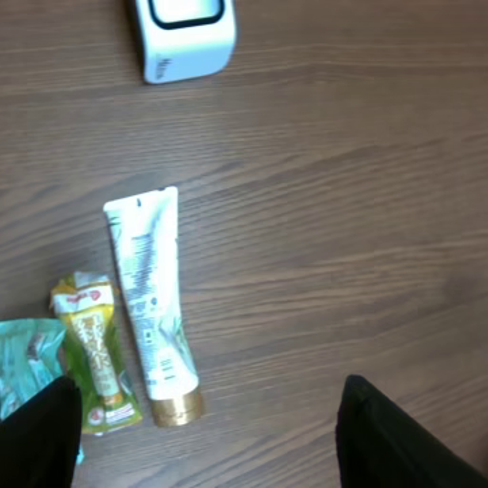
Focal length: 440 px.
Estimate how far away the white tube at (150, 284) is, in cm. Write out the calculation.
Actual size ≈ 20.8 cm
Opposite edges: (140, 196), (167, 425)
Size in the image = √((167 − 140)² + (425 − 196)²) = 231 px
Distance = focal length × actual size ÷ size in the image = 440 × 20.8 ÷ 231 = 39.6 cm
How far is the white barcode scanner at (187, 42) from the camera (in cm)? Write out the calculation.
Actual size ≈ 9.0 cm
Opposite edges: (141, 42), (235, 42)
Size in the image = 235 − 141 = 94 px
Distance = focal length × actual size ÷ size in the image = 440 × 9.0 ÷ 94 = 42.1 cm
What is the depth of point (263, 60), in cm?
48.6
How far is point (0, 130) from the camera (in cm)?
41.6
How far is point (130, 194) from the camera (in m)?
0.439
